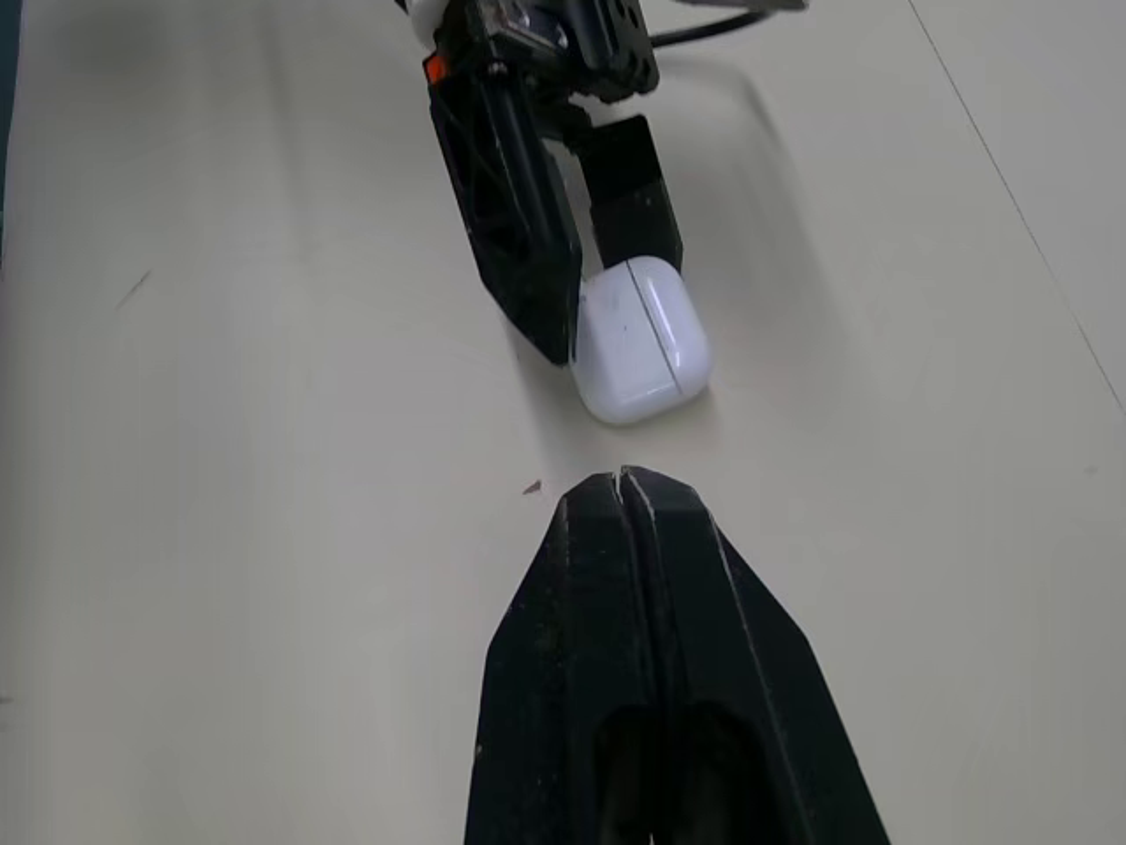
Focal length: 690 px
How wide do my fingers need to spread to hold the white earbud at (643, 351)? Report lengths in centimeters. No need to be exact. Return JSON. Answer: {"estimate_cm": 4}
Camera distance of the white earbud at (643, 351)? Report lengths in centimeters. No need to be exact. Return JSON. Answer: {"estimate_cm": 22}
